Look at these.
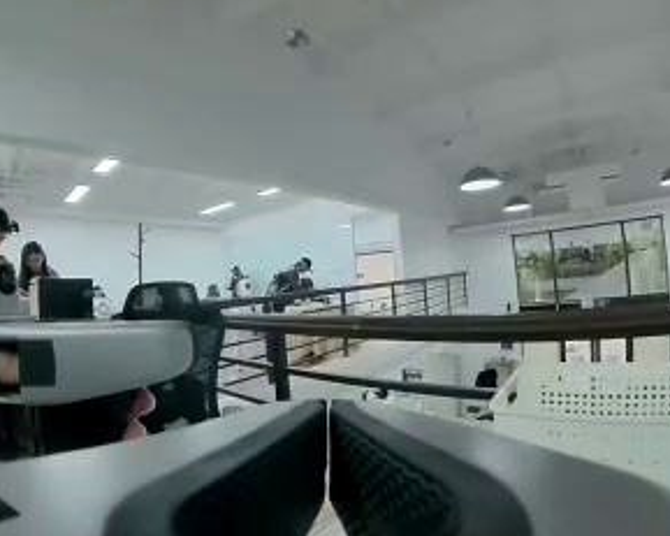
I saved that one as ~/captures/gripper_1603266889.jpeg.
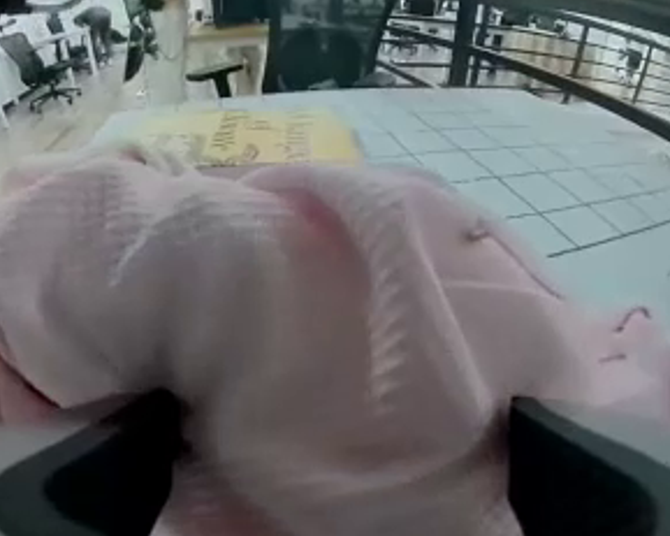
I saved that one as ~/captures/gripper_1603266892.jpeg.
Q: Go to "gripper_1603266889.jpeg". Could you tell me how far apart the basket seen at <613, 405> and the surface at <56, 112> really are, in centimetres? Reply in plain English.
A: As the crow flies, the basket seen at <613, 405> to the surface at <56, 112> is 305 cm.
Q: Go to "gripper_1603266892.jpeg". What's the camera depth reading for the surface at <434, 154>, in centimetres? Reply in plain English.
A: As far as I can tell, the surface at <434, 154> is 36 cm from the camera.
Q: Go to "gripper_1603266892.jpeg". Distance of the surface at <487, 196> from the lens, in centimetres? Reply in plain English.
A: The scene depth at the surface at <487, 196> is 30 cm.
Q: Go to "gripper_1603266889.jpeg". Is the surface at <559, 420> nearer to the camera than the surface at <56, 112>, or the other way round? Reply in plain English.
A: Checking the surface at <56, 112> against the surface at <559, 420>, the one with less depth is the surface at <559, 420>.
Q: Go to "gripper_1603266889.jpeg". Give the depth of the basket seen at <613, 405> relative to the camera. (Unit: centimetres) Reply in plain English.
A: The range from the camera to the basket seen at <613, 405> is 53 cm.
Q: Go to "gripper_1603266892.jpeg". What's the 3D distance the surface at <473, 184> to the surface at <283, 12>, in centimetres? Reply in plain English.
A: Going straight from the surface at <473, 184> to the surface at <283, 12> covers 112 cm.
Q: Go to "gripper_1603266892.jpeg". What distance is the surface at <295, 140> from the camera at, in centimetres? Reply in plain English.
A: From where the picture was taken, the surface at <295, 140> is about 31 cm away.
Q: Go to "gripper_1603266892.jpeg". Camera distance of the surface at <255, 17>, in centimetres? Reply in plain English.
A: In camera coordinates, the surface at <255, 17> has a depth of 170 cm.
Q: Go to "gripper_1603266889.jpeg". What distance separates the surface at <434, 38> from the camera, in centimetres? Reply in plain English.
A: The surface at <434, 38> appears at a camera distance of 319 cm.
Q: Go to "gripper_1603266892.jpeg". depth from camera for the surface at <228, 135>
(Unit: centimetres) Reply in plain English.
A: The distance between the camera and the surface at <228, 135> comes out to 32 cm.
